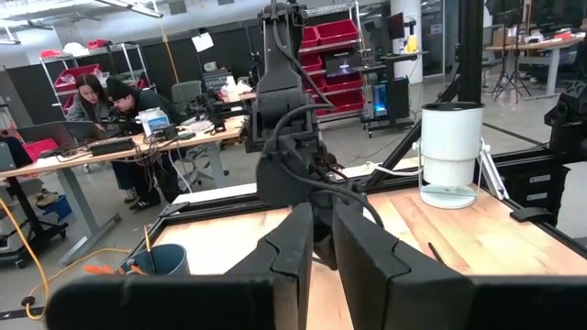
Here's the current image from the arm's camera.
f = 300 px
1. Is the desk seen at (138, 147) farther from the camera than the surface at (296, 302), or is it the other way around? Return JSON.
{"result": "desk seen at (138, 147)"}
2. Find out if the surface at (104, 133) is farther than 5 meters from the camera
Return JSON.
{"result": false}
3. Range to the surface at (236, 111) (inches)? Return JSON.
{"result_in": 82.1}
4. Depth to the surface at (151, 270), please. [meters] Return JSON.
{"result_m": 0.382}
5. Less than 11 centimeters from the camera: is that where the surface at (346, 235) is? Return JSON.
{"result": true}
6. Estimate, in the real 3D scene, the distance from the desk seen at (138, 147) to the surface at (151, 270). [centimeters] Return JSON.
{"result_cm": 181.9}
